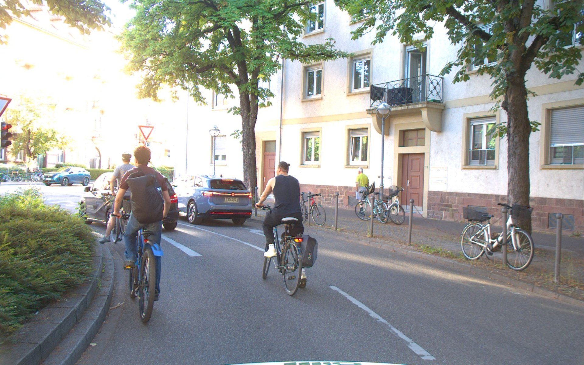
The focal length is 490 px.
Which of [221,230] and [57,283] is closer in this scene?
[57,283]

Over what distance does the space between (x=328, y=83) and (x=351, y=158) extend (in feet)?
11.9

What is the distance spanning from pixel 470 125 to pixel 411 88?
12.5 ft

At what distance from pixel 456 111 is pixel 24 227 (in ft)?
47.5

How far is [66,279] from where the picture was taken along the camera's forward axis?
517 centimetres

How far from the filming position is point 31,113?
46.5 meters

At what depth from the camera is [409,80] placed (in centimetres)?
1937

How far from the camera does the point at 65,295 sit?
5.10 meters

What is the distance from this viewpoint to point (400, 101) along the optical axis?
18.3m

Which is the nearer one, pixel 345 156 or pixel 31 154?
pixel 345 156

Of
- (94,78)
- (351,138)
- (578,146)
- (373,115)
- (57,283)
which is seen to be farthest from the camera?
(94,78)

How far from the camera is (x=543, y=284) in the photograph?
7.46 m

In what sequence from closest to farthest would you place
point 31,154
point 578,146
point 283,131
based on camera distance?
point 578,146
point 283,131
point 31,154

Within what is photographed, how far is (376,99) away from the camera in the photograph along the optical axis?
19.3 meters

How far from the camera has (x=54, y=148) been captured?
48055 millimetres

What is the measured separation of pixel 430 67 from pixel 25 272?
16076 mm

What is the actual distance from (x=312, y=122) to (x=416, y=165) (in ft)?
20.5

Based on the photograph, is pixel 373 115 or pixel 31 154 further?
pixel 31 154

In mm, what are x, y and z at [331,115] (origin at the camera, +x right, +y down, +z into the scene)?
(1603, -2800, 22580)

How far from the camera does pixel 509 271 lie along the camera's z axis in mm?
8399

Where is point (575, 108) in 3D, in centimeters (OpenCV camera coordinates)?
(759, -185, 1341)

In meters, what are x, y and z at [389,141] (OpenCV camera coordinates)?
(3.74, -1.48, 19.87)

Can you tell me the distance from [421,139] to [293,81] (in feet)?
24.5
